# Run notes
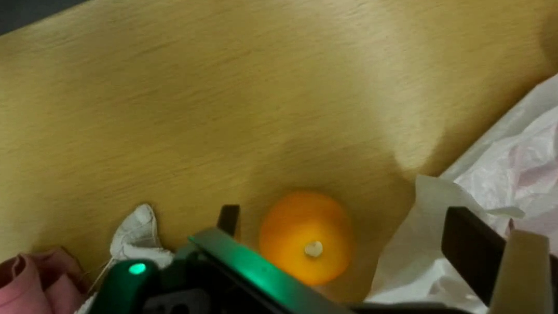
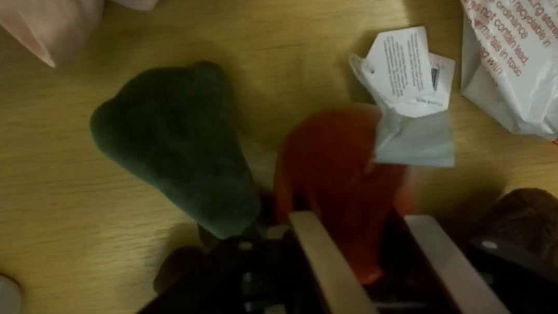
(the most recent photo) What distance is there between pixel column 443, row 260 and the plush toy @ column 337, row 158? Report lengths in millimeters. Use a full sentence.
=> Measured in 3D, the distance from pixel column 443, row 260 to the plush toy @ column 337, row 158 is 53mm.
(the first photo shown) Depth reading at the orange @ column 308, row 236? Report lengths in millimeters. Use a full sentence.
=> Seen from the camera, the orange @ column 308, row 236 lies at a depth of 276mm.
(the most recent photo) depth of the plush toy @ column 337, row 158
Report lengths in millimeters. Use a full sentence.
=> The plush toy @ column 337, row 158 lies at roughly 144mm from the camera.
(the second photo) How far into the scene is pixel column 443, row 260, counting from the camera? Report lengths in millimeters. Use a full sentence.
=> The distance between the lens and pixel column 443, row 260 is 106mm.
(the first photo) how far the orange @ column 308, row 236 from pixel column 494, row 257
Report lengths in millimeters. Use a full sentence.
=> The distance from the orange @ column 308, row 236 to pixel column 494, row 257 is 159mm.
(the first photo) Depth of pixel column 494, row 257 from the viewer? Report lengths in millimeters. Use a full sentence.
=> Pixel column 494, row 257 has a depth from the camera of 127mm.
